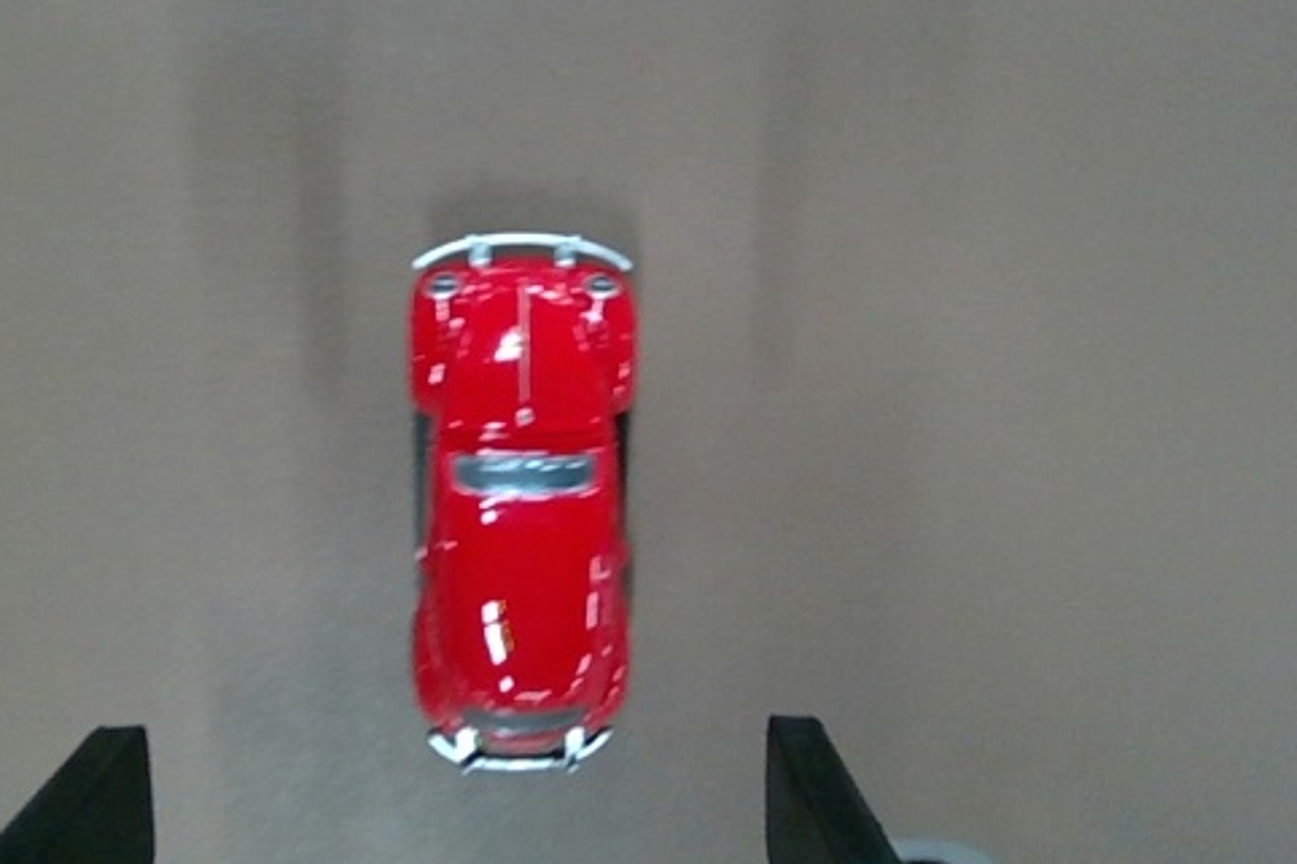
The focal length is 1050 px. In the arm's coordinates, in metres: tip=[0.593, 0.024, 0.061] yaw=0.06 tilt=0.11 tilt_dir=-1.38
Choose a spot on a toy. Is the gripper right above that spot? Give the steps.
Toy: at (517, 507)
Where the gripper would land: (473, 638)
Error right in the picture ≈ 0.010 m
Error up in the picture ≈ 0.025 m
Picture right, in the arm's axes = (cos(yaw), sin(yaw)) = (cos(0.06), sin(0.06)) = (0.998, 0.060)
Picture up, in the arm's axes = (-sin(yaw), cos(yaw)) = (-0.060, 0.998)
Move = error right × picture right + error up × picture up = 0.010 × (0.998, 0.060) + 0.025 × (-0.060, 0.998) = (0.008, 0.026) m
Goal = tip + move = (0.593, 0.024) + (0.008, 0.026) = (0.601, 0.050) m
Length of the move = √(0.008² + 0.026²) = 0.027 m
Lined up (within 0.02 m)? 0.027 ≥ 0.02, so no
